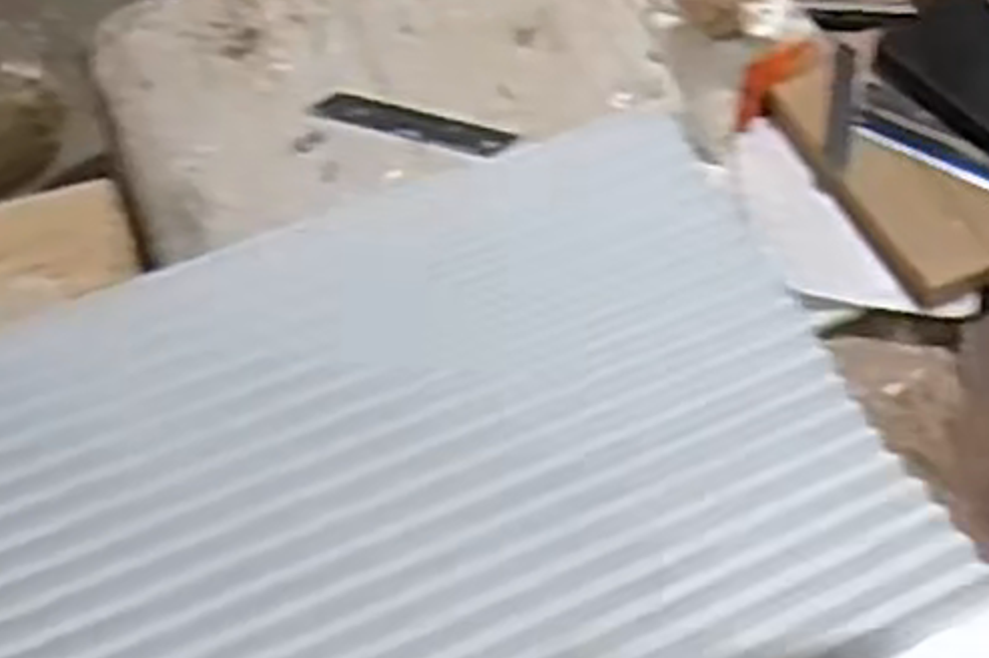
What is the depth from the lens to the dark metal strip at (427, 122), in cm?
75.0
